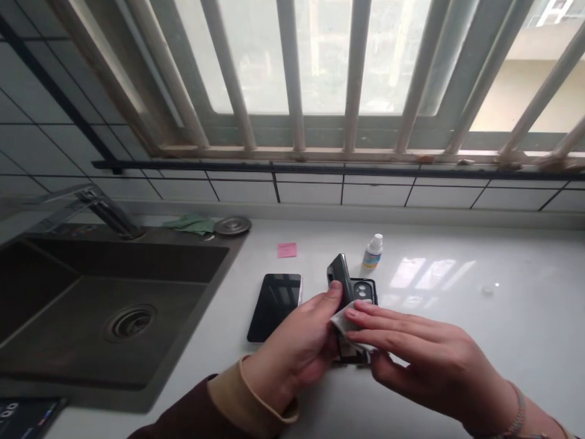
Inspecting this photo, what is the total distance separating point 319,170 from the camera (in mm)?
502

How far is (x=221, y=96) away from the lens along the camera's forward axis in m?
5.189

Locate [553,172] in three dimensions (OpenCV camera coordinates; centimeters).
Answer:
(50.9, -12.3, 40.8)

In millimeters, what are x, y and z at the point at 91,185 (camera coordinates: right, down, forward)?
(-374, -86, 505)

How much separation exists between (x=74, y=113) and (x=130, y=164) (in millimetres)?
135

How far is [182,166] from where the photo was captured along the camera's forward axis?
0.553 m

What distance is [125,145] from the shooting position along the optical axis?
1.746 ft

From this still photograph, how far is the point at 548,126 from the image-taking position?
1041 mm

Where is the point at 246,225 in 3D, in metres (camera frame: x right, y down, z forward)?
(-0.109, 0.021, 0.609)

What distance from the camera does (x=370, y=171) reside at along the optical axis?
1.605 feet

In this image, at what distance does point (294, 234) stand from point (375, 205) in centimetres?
21.1

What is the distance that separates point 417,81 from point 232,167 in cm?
39.4

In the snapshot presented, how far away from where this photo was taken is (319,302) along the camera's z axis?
0.963ft

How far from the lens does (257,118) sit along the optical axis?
1.531ft

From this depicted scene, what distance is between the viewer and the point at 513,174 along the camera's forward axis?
42.6 centimetres

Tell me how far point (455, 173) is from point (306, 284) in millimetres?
416
